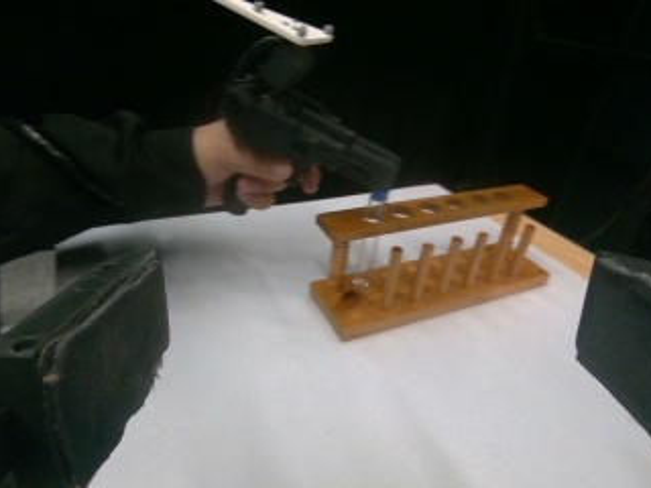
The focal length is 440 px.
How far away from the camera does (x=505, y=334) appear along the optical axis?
384 mm

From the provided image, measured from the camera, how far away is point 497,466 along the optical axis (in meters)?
0.27

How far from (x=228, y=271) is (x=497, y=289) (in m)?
0.26

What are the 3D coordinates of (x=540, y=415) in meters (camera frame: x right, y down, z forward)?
(0.152, 0.122, 0.311)

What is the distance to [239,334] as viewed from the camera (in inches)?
14.14

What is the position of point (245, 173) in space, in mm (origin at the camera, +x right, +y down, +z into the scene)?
(-64, -56, 354)

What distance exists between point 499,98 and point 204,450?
1.44 m

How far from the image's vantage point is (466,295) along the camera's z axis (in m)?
0.40

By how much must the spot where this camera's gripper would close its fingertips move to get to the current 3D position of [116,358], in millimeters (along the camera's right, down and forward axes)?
(-43, 12, -40)

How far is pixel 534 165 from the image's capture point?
4.882 ft

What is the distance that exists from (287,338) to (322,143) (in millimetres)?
157

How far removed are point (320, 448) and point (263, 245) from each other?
0.811 feet

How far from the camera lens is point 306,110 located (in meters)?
0.35

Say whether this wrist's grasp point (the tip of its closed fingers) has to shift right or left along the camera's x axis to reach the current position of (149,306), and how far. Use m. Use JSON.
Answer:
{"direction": "left", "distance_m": 0.042}

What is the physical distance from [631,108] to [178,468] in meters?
1.46

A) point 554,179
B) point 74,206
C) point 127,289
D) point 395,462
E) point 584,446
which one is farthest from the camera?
point 554,179

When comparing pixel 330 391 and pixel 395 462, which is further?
pixel 330 391

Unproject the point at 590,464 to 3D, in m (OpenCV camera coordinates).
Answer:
(0.170, 0.141, 0.281)

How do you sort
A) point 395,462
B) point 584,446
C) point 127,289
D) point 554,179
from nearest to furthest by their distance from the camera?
1. point 127,289
2. point 395,462
3. point 584,446
4. point 554,179

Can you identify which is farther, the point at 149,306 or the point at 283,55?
the point at 283,55

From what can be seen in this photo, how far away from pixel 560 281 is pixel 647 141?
42.28 inches

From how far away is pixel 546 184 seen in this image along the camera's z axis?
1.48 meters

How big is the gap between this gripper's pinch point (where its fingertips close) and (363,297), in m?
0.28

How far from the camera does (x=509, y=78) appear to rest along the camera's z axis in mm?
1371

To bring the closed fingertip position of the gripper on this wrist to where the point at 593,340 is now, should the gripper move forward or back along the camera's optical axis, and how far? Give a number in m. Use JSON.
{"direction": "back", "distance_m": 0.029}

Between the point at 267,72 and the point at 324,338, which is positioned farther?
the point at 324,338

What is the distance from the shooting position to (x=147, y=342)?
81mm
